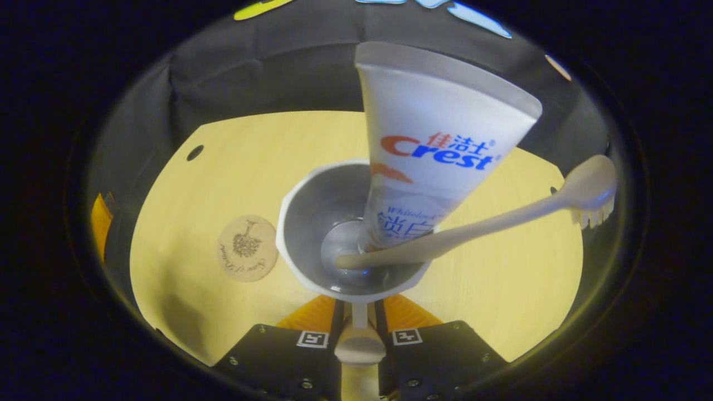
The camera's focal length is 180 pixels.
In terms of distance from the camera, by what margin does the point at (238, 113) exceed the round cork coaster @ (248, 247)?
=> 28.3 centimetres
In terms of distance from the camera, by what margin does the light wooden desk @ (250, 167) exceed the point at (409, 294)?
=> 8.8 centimetres
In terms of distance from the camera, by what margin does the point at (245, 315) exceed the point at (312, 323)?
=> 5.3 centimetres
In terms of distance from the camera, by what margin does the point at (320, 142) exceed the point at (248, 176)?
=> 3.7 centimetres
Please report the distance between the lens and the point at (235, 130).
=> 31.5 centimetres
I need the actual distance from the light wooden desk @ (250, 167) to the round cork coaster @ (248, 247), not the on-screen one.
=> 15.0 centimetres
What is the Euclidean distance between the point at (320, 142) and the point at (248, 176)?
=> 13.0 centimetres
